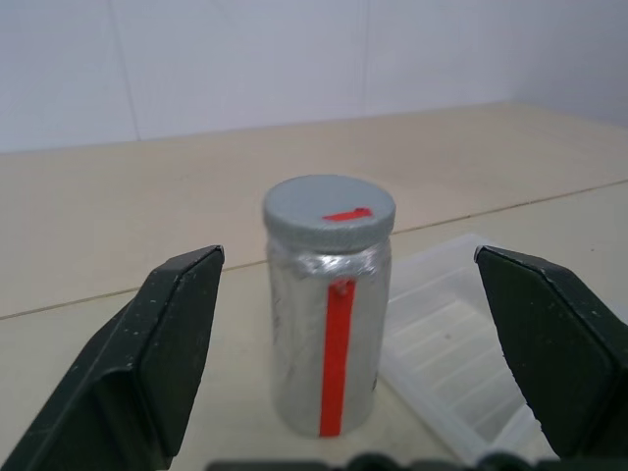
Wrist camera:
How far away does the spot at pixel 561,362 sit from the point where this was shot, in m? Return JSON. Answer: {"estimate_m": 0.069}
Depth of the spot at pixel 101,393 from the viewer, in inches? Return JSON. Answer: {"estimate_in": 2.2}
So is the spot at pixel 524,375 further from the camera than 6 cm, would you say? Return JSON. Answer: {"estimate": true}
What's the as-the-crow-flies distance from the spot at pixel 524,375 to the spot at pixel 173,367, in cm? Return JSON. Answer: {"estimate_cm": 7.0}
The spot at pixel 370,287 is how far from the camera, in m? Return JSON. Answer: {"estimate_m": 0.144}
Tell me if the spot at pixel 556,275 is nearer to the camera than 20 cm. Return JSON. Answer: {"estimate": true}
